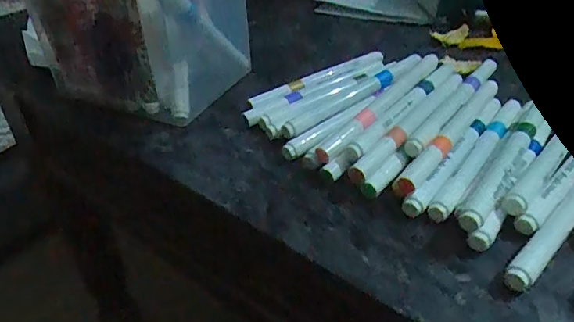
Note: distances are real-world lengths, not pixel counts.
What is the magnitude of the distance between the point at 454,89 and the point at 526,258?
14.8cm

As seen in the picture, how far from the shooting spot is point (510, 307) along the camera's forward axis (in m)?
0.203

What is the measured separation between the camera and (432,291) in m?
0.211

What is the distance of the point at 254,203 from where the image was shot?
0.264 metres

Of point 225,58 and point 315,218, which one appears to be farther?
point 225,58

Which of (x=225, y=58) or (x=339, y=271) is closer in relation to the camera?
(x=339, y=271)

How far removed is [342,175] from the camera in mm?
270

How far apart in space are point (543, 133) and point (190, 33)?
0.815 feet

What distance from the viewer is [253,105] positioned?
329mm

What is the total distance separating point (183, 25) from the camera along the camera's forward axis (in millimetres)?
314

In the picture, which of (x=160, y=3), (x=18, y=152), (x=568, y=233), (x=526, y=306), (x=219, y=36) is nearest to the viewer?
(x=526, y=306)

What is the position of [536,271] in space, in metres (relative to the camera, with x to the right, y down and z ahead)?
(0.115, 0.051, 0.210)

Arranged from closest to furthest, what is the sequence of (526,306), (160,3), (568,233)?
(526,306) < (568,233) < (160,3)

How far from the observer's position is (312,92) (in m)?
0.347

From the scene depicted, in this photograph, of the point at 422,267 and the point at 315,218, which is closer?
the point at 422,267

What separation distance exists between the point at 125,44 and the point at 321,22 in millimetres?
278

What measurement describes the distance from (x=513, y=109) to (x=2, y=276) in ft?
3.034

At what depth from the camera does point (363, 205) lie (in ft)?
0.840

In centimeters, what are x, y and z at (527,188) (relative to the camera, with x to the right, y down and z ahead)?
(12.9, 1.5, 24.4)

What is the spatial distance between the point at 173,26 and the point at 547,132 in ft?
0.842

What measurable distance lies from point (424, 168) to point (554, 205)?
0.069 metres

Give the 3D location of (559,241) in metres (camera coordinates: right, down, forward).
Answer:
(0.136, 0.040, 0.226)

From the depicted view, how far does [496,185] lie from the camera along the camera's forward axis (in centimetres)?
23.8
